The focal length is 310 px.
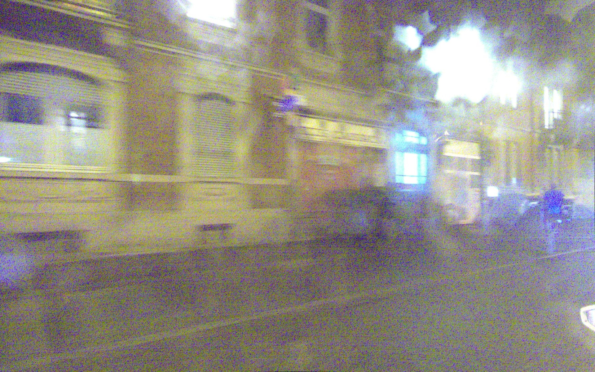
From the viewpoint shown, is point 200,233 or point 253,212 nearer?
point 200,233

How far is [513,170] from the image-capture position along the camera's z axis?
15.1 metres

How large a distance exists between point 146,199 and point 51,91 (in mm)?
2684

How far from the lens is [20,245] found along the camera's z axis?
225 inches

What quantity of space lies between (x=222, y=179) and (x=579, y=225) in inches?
589

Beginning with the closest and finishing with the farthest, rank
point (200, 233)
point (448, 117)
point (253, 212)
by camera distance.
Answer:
point (200, 233) < point (253, 212) < point (448, 117)

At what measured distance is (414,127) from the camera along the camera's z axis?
37.1ft

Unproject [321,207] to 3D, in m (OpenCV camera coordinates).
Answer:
(0.66, 0.56, 9.15)

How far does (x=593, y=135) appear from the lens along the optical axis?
17.7 m

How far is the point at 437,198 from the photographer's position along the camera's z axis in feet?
38.2

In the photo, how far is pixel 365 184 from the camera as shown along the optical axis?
35.4 feet

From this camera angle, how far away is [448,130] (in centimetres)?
1284

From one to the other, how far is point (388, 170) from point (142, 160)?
7522 mm

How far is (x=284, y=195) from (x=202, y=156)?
2395mm

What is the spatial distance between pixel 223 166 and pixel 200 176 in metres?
0.71

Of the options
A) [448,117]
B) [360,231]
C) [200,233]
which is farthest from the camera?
[448,117]

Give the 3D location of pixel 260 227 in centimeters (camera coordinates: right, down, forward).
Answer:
(-103, 99, 795)

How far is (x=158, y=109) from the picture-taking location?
6.83m

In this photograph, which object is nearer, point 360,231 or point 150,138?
point 150,138

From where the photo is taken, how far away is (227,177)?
7.61 metres

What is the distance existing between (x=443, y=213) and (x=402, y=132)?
350 cm

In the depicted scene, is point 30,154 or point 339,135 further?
point 339,135

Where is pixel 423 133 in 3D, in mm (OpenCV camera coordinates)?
(4767, -2026, 11755)
